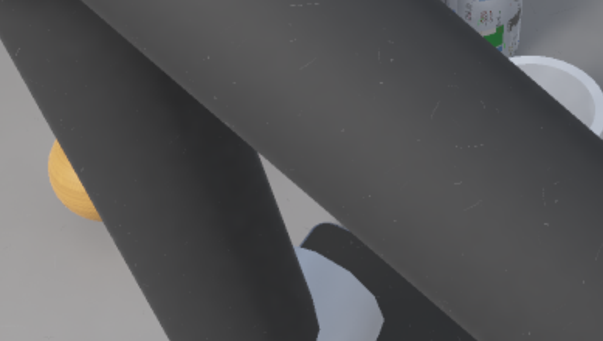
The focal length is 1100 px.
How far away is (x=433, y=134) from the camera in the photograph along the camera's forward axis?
26.6 cm

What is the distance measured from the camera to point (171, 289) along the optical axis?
0.427 metres

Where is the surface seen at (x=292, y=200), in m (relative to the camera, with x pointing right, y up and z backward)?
(-0.006, -0.019, -0.704)

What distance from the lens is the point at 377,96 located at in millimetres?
268

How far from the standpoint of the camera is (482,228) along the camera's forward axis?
266 millimetres

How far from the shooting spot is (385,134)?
0.268 m

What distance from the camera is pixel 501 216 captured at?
0.264 meters

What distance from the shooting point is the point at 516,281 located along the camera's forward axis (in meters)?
0.266

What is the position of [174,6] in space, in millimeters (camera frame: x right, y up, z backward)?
(-31, 40, -277)

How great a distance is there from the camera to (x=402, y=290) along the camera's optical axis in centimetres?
64.1

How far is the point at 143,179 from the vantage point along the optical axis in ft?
1.255

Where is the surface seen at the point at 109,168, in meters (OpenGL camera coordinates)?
(-0.064, 0.001, -0.380)
